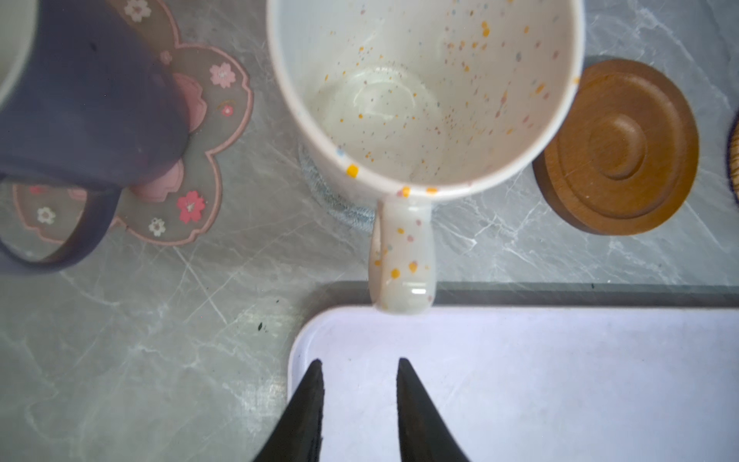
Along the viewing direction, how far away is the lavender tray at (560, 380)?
about 17.4 cm

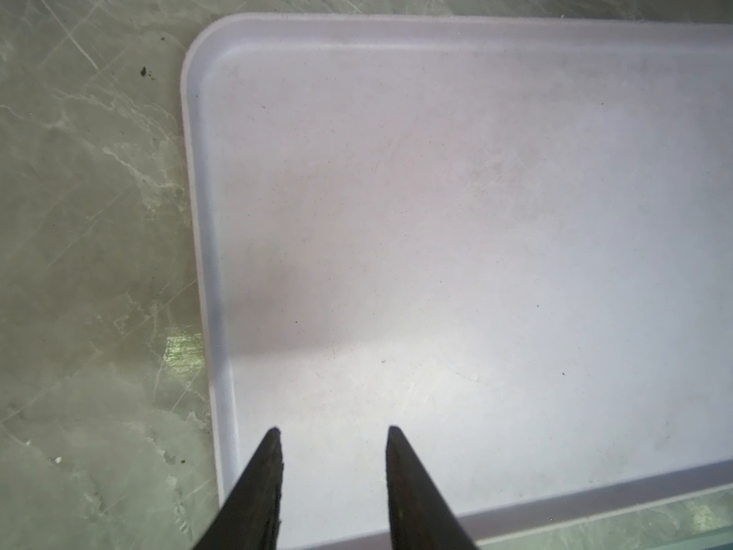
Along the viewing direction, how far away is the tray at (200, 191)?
about 14.4 cm

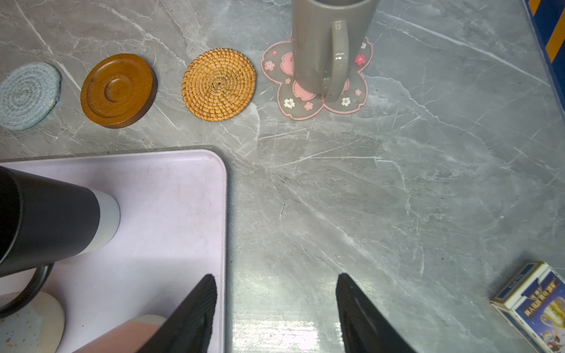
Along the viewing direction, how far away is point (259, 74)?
about 28.4 cm

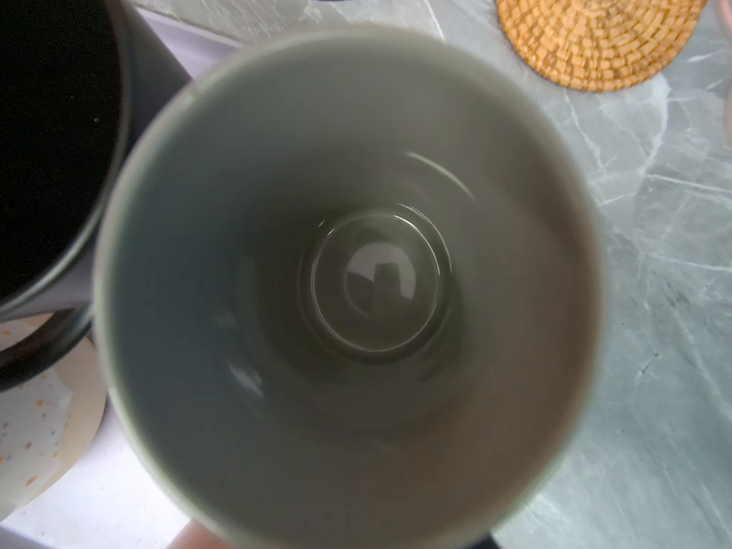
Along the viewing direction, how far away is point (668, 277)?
about 15.3 cm

